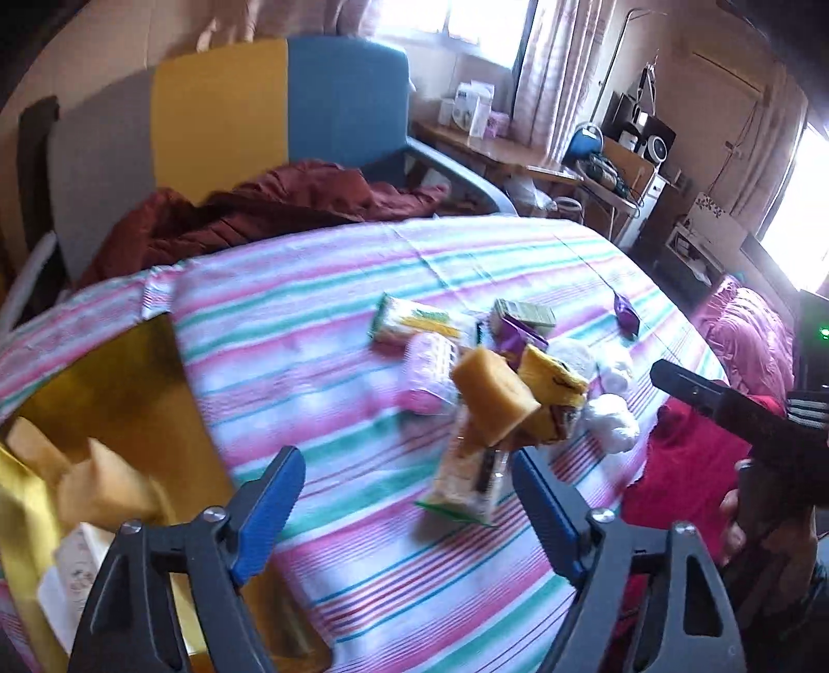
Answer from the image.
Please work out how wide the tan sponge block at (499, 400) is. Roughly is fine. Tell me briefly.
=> Just about 4 cm.
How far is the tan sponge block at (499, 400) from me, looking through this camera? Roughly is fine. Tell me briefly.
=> Looks like 20 cm.
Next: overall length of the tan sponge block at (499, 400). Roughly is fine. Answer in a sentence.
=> That's around 6 cm.
